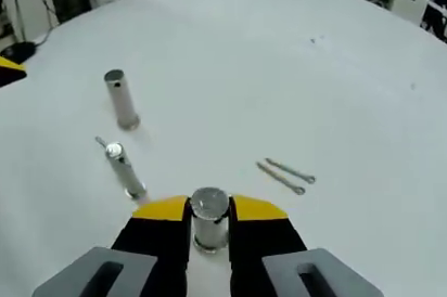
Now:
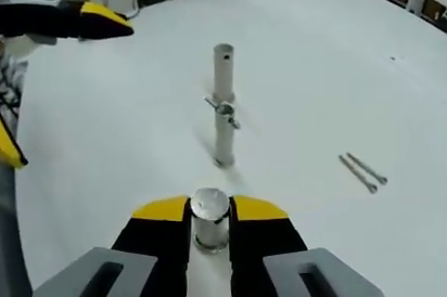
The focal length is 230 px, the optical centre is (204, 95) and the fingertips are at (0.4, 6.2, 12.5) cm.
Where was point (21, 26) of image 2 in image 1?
out of view
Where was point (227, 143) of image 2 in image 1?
[131, 177]
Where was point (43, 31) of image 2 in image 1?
out of view
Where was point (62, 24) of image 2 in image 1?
out of view
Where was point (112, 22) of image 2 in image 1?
[6, 69]
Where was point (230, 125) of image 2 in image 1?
[123, 164]
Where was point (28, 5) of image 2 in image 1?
out of view
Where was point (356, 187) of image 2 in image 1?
[280, 192]
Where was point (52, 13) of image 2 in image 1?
out of view
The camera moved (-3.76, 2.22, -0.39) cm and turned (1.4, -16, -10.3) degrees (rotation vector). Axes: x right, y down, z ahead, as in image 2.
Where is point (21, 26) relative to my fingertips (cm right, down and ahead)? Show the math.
Same point in image 1: out of view, so can't triangulate
Estimated depth ≈ 13.7 cm
Right of the camera ≈ -15.0 cm
Down from the camera ≈ -5.7 cm
From the fingertips = (right, down, depth) − fingertips = (-15.0, -5.7, 13.7) − (0.4, 6.2, 12.5) = (-15.4, -11.9, 1.2) cm
Between the fingers? no
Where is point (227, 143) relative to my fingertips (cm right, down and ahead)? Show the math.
Same point in image 1: (131, 177)
Lens distortion: too large to triangulate
Estimated depth ≈ 17.0 cm
Right of the camera = (x − centre x) × depth / focal length = (227 − 204) × 17.0 / 230 = 1.7 cm
Down from the camera = (y − centre y) × depth / focal length = (143 − 95) × 17.0 / 230 = 3.5 cm
From the fingertips = (right, down, depth) − fingertips = (1.7, 3.5, 17.0) − (0.4, 6.2, 12.5) = (1.3, -2.7, 4.5) cm
Between the fingers? no
